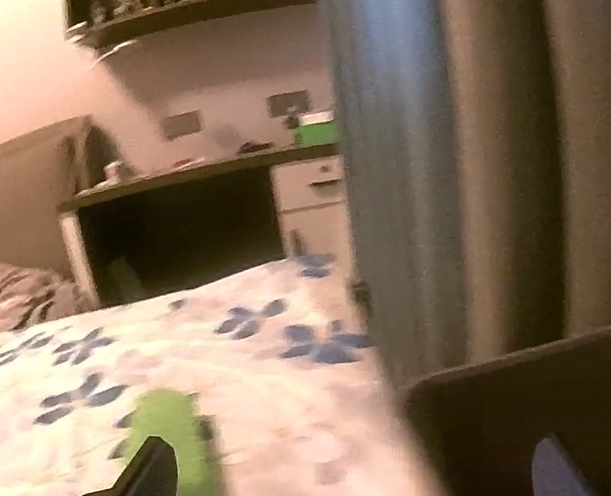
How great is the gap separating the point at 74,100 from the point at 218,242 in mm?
979

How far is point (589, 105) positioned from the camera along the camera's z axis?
0.314 meters

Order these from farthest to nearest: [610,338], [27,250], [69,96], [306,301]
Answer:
1. [69,96]
2. [27,250]
3. [306,301]
4. [610,338]

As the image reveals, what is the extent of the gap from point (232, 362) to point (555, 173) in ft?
1.176

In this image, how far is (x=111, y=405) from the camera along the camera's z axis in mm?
437

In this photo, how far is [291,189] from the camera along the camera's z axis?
151.8 cm

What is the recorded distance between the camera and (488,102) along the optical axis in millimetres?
357

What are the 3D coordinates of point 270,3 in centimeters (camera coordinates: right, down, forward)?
(-16.2, -101.7, 183.7)

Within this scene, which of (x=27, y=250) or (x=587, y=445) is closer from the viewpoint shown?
(x=587, y=445)

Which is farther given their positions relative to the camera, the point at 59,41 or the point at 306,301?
the point at 59,41

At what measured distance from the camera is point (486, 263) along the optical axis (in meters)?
0.398

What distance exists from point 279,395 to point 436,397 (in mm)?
151

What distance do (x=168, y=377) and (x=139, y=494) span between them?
41.3 centimetres

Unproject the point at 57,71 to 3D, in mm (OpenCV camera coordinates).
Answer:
(-1111, -816, 1882)

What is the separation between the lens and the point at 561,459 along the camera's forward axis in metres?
0.085

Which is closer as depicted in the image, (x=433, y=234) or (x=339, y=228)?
(x=433, y=234)

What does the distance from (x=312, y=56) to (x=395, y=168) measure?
4.455 ft

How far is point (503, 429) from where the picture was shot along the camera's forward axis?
0.319 meters

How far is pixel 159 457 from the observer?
3.88 inches

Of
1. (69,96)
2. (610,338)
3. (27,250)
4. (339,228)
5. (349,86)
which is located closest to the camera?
(610,338)

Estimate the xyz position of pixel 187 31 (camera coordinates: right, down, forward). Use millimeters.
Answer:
(-518, -940, 1916)

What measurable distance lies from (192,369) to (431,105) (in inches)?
16.14

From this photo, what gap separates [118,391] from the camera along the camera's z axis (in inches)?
18.28
